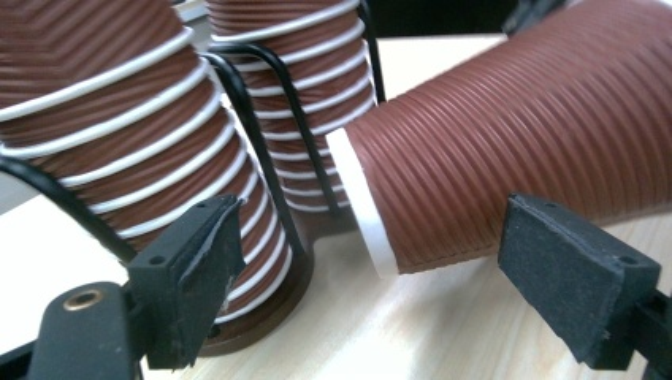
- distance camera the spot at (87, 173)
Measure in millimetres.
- 123 mm
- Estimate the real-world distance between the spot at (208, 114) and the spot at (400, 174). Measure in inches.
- 3.5 in
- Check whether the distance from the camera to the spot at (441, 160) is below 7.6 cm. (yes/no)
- no
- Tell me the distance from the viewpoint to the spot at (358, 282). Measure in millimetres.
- 202 mm
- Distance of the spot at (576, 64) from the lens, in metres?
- 0.100 m
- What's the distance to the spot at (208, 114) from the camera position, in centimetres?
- 14.6 cm
